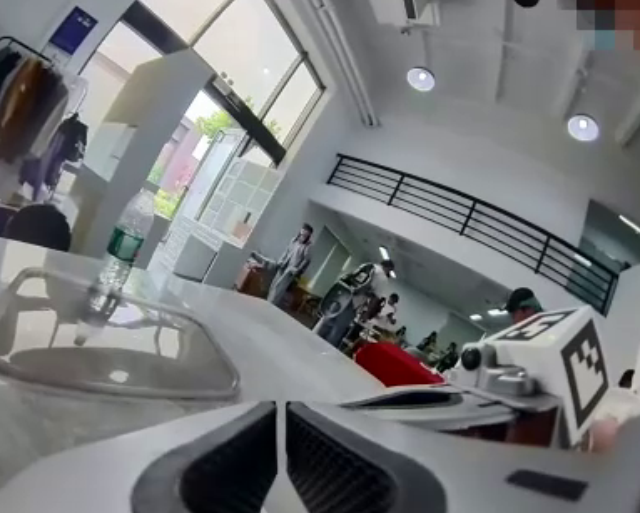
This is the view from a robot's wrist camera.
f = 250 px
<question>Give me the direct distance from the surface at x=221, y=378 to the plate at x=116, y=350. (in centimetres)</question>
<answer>17.1</answer>
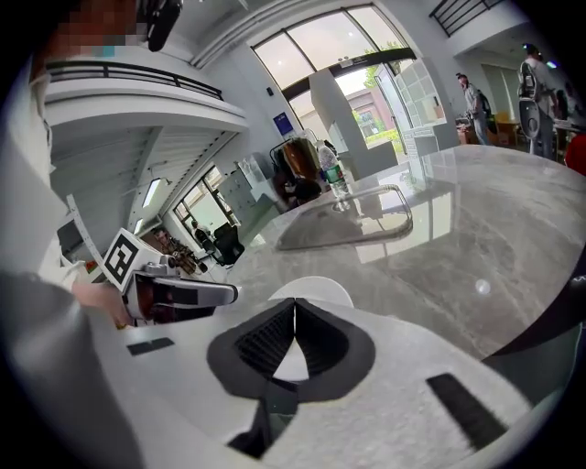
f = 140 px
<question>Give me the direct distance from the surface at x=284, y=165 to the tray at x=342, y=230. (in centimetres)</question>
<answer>274.0</answer>
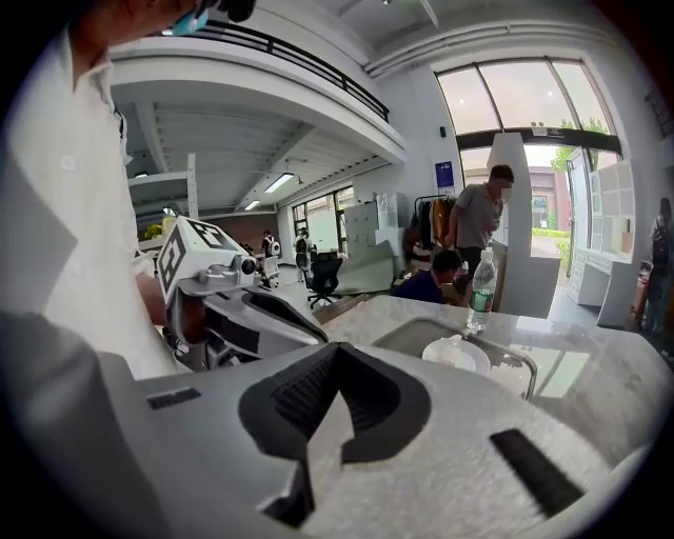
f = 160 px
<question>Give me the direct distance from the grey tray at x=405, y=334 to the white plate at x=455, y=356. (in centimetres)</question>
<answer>14.9</answer>
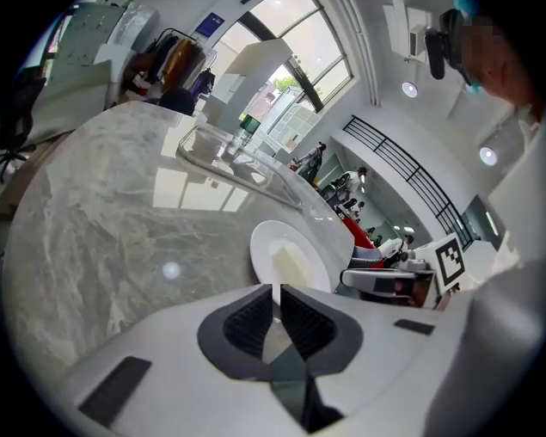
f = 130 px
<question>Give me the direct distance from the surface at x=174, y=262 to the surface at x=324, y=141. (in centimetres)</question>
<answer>548.3</answer>
